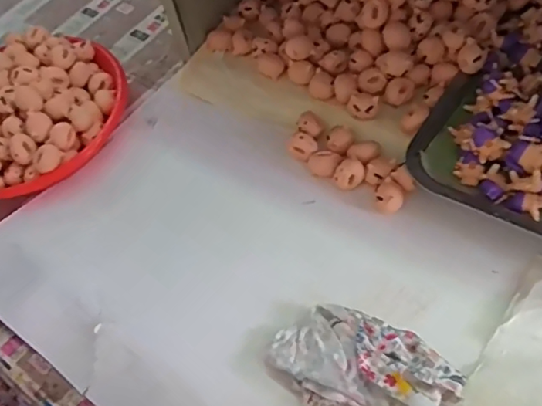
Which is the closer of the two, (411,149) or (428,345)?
(428,345)

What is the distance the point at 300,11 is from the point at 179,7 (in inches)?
5.28

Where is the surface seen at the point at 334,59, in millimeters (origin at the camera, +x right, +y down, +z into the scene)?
(66, -147, 570)

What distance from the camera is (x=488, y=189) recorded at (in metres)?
0.456

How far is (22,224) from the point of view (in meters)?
0.526

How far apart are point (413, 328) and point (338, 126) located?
0.689 ft

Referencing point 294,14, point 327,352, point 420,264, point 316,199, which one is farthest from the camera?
point 294,14

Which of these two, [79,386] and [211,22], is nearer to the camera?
[79,386]

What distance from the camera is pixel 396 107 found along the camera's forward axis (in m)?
0.538

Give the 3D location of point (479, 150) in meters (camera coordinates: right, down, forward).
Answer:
(0.177, -0.044, 0.467)

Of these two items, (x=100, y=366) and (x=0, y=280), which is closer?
(x=100, y=366)

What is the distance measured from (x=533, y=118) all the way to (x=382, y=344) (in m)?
0.230

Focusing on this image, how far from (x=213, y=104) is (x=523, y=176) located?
31.2cm

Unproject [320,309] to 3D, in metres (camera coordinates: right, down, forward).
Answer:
(0.039, 0.086, 0.430)

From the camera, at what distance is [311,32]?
1.983 feet

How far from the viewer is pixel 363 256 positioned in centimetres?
46.8

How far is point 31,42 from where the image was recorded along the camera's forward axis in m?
0.631

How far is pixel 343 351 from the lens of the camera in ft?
1.326

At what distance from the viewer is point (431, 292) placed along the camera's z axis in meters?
0.442

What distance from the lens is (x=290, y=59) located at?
571 mm

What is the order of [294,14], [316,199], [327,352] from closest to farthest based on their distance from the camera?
[327,352], [316,199], [294,14]

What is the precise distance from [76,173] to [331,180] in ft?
0.868

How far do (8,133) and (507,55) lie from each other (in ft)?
1.648
